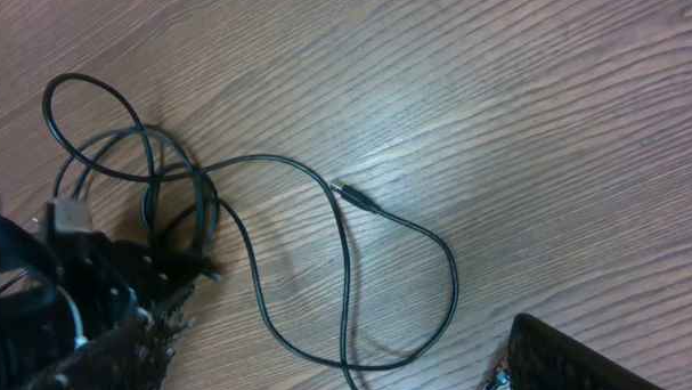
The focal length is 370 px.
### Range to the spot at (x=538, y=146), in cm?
roughly 30.4 cm

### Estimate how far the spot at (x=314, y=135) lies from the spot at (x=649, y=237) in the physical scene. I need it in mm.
roughly 287 mm

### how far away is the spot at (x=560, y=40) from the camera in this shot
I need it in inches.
roughly 11.8 in

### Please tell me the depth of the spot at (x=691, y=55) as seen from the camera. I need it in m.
roughly 0.282 m

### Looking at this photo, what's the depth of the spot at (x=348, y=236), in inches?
roughly 13.3 in

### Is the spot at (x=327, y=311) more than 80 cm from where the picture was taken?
no

